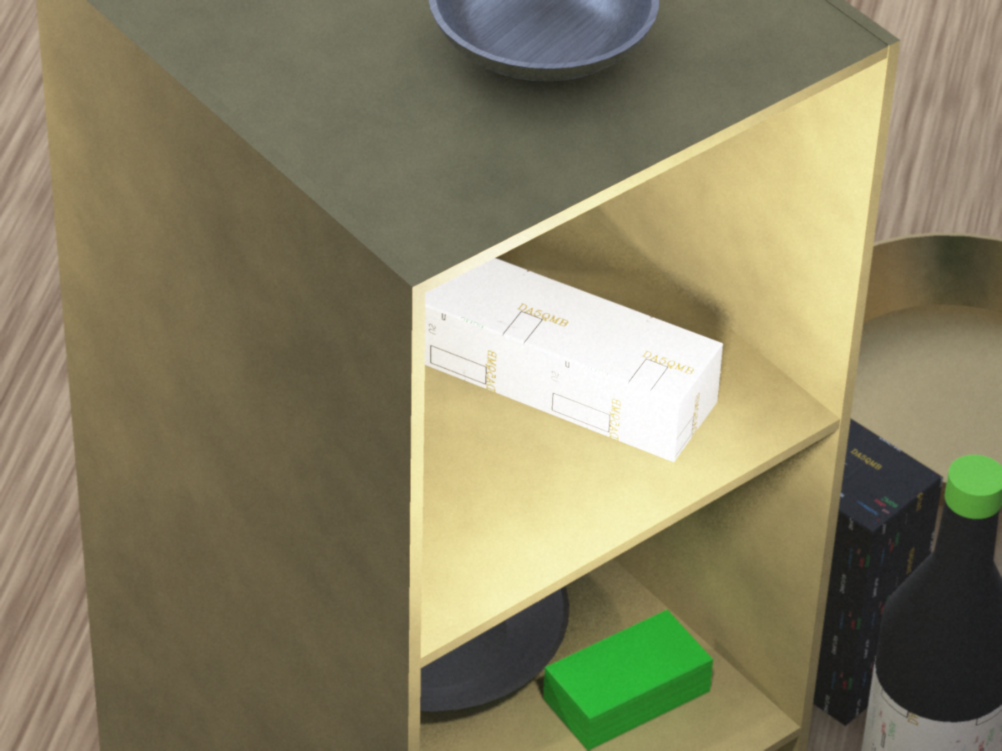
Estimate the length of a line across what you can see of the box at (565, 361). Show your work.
Real size: about 5.8 cm
Opposite edges: (547, 411), (591, 295)
Apparent size = sqrt((591 - 547)^2 + (411 - 295)^2) = 124 px
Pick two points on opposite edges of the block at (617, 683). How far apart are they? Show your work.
Real size: about 8.1 cm
Opposite edges: (556, 713), (699, 644)
Apparent size = sqrt((699 - 556)^2 + (713 - 644)^2) = 159 px
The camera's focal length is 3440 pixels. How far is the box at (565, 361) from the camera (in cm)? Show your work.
Depth = focal length * real size / apparent size = 3440 * 5.8 / 124 = 160.9 cm
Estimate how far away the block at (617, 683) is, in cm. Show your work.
Depth = focal length * real size / apparent size = 3440 * 8.1 / 159 = 175.2 cm
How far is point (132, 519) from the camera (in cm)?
166.5
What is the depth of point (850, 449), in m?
1.981
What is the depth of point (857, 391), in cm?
225.2
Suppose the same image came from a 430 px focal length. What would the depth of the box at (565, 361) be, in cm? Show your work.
Depth = focal length * real size / apparent size = 430 * 5.8 / 124 = 20.1 cm
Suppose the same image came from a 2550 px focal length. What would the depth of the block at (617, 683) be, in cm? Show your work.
Depth = focal length * real size / apparent size = 2550 * 8.1 / 159 = 129.9 cm
